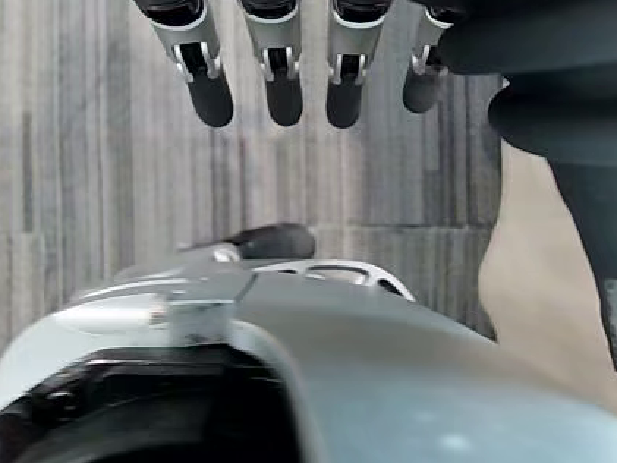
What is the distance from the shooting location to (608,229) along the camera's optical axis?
2.56 inches

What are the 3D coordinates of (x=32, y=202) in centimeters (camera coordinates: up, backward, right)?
(3.6, -56.2, -33.8)

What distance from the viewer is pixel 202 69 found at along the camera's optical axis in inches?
5.89

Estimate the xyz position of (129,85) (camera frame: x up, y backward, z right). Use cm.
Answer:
(18.5, -56.5, -22.6)

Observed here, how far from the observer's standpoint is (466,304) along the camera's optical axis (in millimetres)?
593

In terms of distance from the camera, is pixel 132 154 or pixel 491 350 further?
pixel 132 154

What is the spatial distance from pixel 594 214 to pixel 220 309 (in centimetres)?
13.5

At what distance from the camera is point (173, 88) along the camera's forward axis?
568mm

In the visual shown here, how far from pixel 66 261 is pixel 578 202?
60.3 cm

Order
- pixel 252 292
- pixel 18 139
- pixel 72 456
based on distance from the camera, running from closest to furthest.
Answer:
pixel 72 456 → pixel 252 292 → pixel 18 139

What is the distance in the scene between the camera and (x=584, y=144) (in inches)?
2.26

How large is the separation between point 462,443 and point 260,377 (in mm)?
52

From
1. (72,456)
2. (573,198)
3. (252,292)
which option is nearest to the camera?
(573,198)

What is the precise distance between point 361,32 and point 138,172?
48.8 centimetres

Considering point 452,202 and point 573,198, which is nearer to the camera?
point 573,198

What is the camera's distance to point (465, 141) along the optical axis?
589mm

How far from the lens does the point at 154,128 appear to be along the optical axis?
0.566 metres

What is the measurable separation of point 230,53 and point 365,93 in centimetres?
18.4

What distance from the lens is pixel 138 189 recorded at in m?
0.566

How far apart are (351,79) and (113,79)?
1.638ft

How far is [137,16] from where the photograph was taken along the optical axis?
563mm

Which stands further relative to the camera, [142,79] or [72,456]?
[142,79]

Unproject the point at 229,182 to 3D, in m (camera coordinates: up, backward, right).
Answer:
(0.064, -0.571, -0.101)
